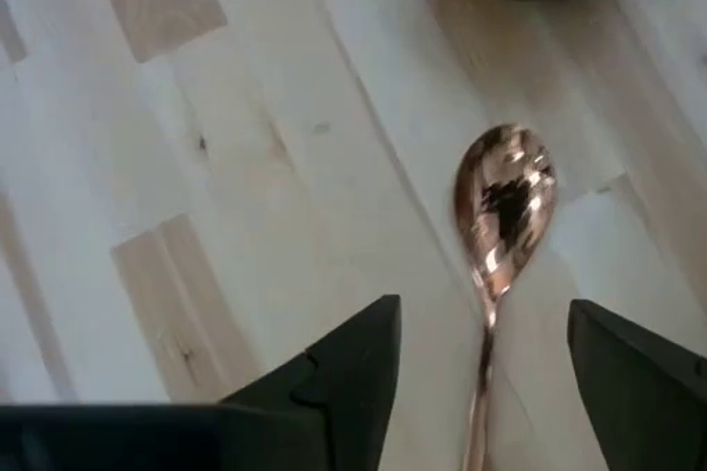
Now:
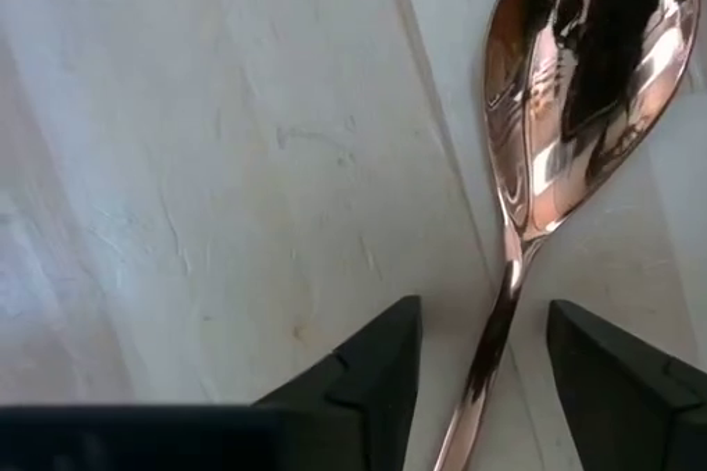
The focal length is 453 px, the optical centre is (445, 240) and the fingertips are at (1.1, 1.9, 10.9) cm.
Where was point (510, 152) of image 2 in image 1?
[478, 255]
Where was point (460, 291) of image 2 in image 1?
[461, 331]
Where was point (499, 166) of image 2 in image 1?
[473, 259]
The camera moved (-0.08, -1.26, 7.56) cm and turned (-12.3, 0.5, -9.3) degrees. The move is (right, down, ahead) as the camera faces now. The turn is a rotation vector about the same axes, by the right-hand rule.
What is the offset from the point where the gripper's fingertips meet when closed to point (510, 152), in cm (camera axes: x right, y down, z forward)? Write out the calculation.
Same point in image 1: (478, 255)
Lens distortion: small
Without the rotation = (478, 255) rotated by (12.3, -0.5, 9.3) degrees = (480, 162)
Shift in x = 480 - 510 = -30 px
Pixels from centre = 480 - 445 = 35 px
Depth = (focal length × move right - pixels from centre × move ahead) / shift = (453 × (-0.08) - 35 × 7.56) / (-30) = (-36.24 - 264.6) / (-30) = -300.84 / (-30) = 10.0 cm
Right of the camera = (x - centre x) × depth / focal length = (510 - 445) × 10.0 / 453 = 1.4 cm
Down from the camera = (y - centre y) × depth / focal length = (152 - 240) × 10.0 / 453 = -1.9 cm
From the fingertips = (right, down, depth) - fingertips = (1.4, -1.9, 10.0) - (1.1, 1.9, 10.9) = (0.3, -3.8, -0.9) cm
Between the fingers? no
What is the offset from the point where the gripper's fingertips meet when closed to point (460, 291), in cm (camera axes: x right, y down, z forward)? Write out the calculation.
Same point in image 1: (461, 331)
Lens distortion: small
Without the rotation = (461, 331) rotated by (12.3, -0.5, 9.3) degrees = (450, 234)
Shift in y = 234 - 291 = -57 px
Pixels from centre = 234 - 240 = -6 px
Depth = (focal length × move down - pixels from centre × move ahead) / shift = (453 × (-1.26) - (-6) × 7.56) / (-57) = (-570.78 - (-45.36)) / (-57) = -525.42 / (-57) = 9.2 cm
Right of the camera = (x - centre x) × depth / focal length = (460 - 445) × 9.2 / 453 = 0.3 cm
Down from the camera = (y - centre y) × depth / focal length = (291 - 240) × 9.2 / 453 = 1.0 cm
From the fingertips = (right, down, depth) - fingertips = (0.3, 1.0, 9.2) - (1.1, 1.9, 10.9) = (-0.8, -0.9, -1.7) cm
Between the fingers? maybe
